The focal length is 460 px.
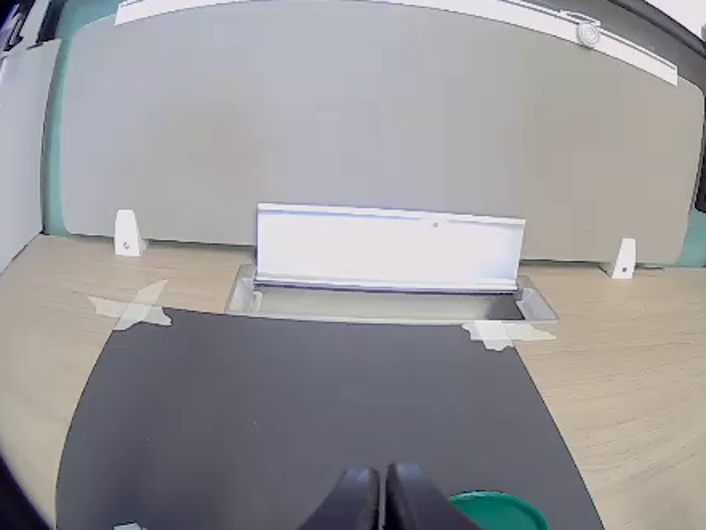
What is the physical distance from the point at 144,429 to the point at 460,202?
16.73 inches

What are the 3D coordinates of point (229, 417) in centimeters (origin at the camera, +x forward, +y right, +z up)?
(30.2, -9.4, -11.4)

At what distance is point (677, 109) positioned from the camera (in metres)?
0.448

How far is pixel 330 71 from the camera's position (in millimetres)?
444

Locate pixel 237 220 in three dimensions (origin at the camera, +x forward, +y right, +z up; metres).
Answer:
(0.519, -0.137, 0.051)

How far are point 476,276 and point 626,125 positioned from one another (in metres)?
0.290

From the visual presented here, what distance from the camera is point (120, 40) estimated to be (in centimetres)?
40.2

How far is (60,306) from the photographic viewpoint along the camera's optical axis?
38.3 centimetres

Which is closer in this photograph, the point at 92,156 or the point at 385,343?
the point at 385,343

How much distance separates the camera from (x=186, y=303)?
43.7 cm

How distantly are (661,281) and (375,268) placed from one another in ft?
1.482

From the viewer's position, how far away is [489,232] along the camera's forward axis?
51.8cm

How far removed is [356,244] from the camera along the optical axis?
516 mm

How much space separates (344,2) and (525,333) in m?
0.397

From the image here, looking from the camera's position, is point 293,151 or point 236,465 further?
point 293,151

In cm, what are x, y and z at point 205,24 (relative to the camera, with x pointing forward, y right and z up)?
(40.8, -17.7, 26.6)

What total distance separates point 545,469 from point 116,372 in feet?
1.155

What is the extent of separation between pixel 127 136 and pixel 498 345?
0.487 meters

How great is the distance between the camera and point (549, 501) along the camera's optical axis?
231mm

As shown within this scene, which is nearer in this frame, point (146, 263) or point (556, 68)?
point (556, 68)

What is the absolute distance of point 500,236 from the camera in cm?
52.0
